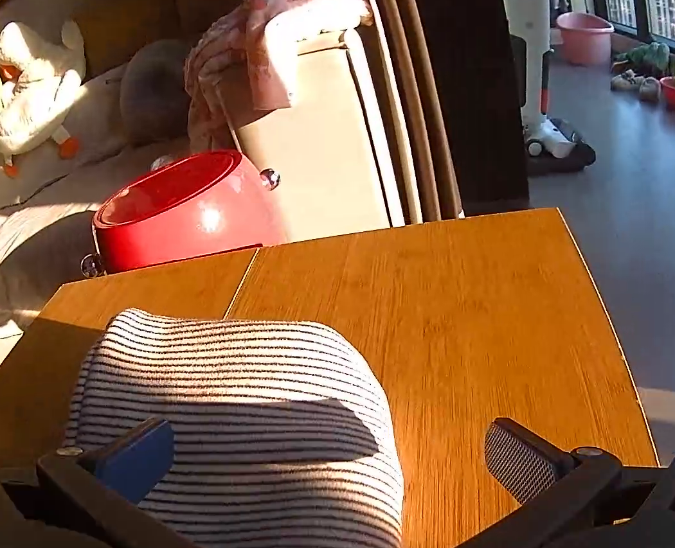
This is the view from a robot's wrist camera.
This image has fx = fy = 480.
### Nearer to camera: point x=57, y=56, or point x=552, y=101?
point x=57, y=56

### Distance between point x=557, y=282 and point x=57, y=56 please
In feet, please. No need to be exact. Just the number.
6

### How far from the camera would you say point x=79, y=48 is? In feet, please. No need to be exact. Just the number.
4

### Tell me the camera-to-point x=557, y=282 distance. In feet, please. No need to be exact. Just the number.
1

